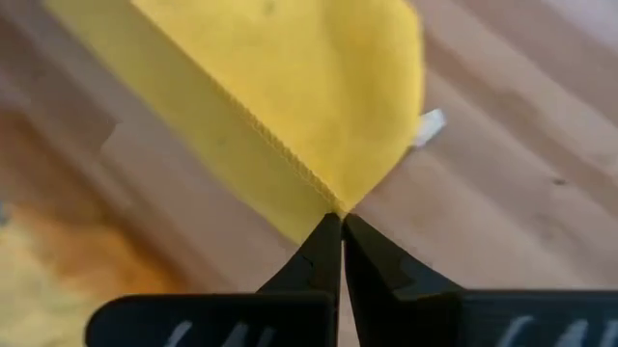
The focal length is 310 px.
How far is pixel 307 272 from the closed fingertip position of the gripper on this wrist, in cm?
4.5

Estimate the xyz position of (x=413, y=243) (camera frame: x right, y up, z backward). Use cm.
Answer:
(7.2, -4.9, -22.2)

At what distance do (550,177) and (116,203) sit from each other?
0.323m

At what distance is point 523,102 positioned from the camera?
0.209 metres

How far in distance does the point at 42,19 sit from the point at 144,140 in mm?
134

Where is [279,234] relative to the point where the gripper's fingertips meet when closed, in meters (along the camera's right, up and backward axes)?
(-0.035, -0.026, -0.126)

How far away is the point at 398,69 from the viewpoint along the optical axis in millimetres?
206

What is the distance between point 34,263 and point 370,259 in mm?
233

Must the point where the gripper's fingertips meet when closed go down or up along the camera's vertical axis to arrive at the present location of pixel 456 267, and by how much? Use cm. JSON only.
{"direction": "down", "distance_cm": 4.6}

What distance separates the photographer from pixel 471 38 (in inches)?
8.32

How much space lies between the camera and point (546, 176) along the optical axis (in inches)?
8.21

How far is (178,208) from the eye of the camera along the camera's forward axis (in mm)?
246

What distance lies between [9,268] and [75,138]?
108 mm

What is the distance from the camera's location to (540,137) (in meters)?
0.208

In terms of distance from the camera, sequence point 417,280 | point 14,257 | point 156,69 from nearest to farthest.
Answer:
point 417,280
point 14,257
point 156,69

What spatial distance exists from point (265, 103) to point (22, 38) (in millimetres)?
220

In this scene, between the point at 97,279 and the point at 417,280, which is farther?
the point at 97,279

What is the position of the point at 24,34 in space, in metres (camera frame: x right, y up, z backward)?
(-0.239, 0.117, -0.259)

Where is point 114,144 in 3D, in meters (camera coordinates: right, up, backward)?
(-0.160, 0.025, -0.251)

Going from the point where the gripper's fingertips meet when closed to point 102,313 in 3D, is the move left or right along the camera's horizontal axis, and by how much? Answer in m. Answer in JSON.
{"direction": "left", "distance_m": 0.035}

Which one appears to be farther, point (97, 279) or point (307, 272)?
point (97, 279)

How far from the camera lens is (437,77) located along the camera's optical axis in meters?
0.216

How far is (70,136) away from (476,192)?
1.044 feet

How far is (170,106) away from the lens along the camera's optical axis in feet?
0.786

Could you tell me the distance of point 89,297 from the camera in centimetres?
20.2

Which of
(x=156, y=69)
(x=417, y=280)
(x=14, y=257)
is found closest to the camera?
(x=417, y=280)

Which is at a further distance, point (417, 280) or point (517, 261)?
point (517, 261)
